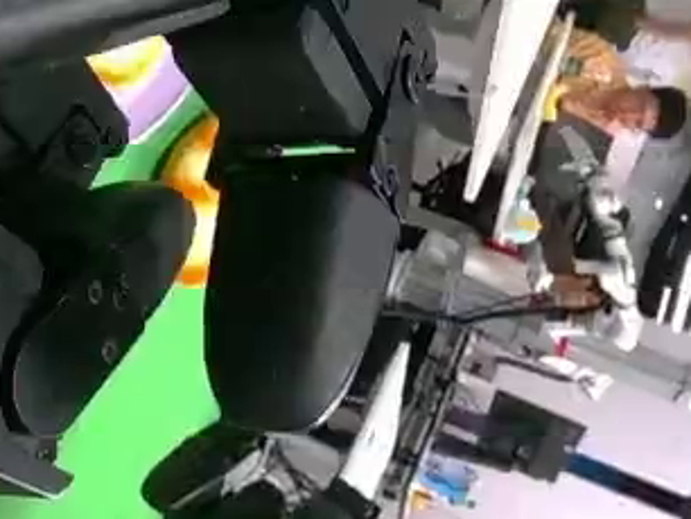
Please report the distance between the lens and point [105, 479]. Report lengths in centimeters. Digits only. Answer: 56.7
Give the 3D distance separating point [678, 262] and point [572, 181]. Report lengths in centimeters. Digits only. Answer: 343.1
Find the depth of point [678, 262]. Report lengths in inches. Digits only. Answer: 230.5
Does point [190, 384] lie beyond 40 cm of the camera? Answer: yes
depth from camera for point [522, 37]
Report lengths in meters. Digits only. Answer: 1.517
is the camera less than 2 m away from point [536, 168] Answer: no
